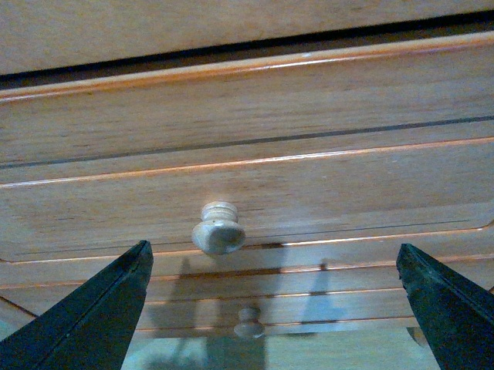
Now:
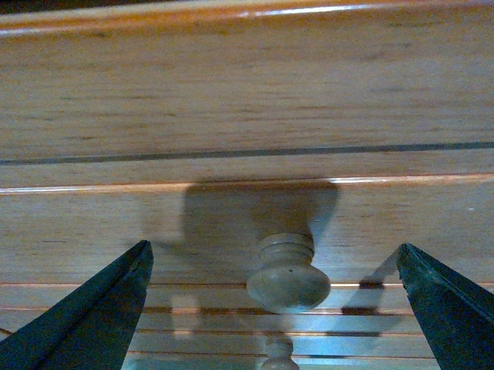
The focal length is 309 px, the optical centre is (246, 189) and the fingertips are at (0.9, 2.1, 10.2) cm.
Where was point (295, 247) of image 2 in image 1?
[221, 210]
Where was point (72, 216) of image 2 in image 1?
[77, 197]
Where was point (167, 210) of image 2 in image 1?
[137, 189]
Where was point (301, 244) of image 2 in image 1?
[226, 208]
